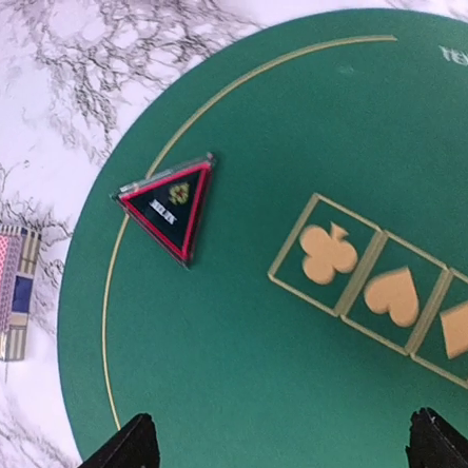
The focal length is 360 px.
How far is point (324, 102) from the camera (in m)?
0.22
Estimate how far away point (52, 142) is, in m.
0.23
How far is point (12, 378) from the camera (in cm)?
19.6
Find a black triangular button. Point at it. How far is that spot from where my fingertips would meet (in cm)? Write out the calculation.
Where the fingertips would meet: pixel (285, 434), depth ~ 9.4 cm
Black triangular button: pixel (164, 202), depth ~ 20.8 cm
Ahead = object depth - fingertip depth = 20.8 - 9.4 = 11.4 cm
Right of the fingertips ~ -7.0 cm
Down from the fingertips ~ -8.0 cm
Total distance = sqrt(ahead**2 + right**2 + down**2) = sqrt(11.4**2 + (-7.0)**2 + (-8.0)**2) = 15.6 cm
